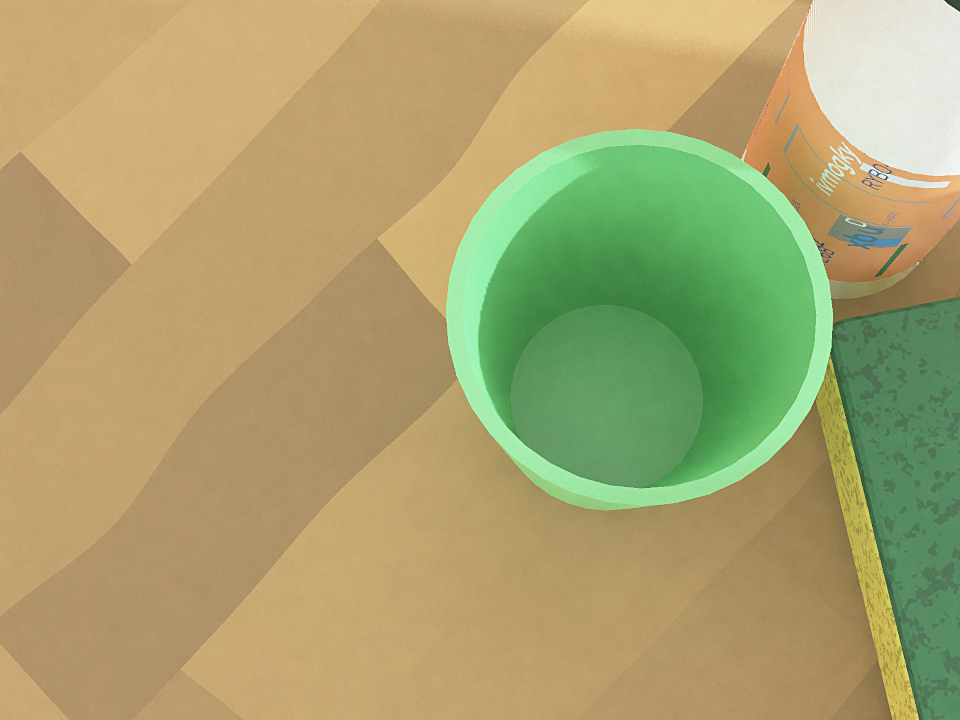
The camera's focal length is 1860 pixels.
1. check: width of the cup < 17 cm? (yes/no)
Yes
